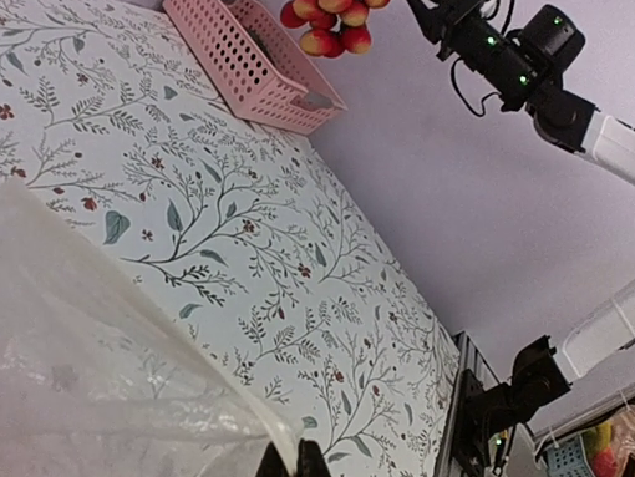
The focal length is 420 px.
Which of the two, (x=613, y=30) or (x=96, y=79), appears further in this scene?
(x=613, y=30)

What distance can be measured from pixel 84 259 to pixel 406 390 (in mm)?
361

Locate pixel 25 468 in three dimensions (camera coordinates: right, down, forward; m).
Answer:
(-0.131, 0.105, 0.140)

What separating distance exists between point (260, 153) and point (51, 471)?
428 mm

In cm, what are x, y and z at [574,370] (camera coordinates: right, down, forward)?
(31.0, 15.6, 43.0)

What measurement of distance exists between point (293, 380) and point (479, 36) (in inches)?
16.28

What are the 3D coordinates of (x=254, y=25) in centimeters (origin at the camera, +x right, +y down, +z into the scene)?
(-11.3, -39.8, 71.9)

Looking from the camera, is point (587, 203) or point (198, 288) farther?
point (587, 203)

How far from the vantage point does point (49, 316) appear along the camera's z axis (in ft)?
0.65

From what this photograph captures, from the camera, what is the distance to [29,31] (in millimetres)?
305

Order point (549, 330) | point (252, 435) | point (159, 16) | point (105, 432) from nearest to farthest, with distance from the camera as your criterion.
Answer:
point (105, 432), point (252, 435), point (159, 16), point (549, 330)

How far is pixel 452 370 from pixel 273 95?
0.46 metres

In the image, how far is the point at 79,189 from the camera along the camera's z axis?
0.27m

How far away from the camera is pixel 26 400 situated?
0.16 meters

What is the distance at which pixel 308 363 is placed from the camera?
0.35 m

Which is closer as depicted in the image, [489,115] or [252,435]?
[252,435]

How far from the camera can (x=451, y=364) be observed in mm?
590

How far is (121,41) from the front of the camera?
423 millimetres

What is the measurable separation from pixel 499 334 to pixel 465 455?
0.29 m

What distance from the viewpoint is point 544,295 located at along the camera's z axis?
25.16 inches

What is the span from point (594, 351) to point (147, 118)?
1.823ft

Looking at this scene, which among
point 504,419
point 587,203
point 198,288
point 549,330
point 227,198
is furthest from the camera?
point 549,330

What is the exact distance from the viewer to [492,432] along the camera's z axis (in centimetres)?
48.9
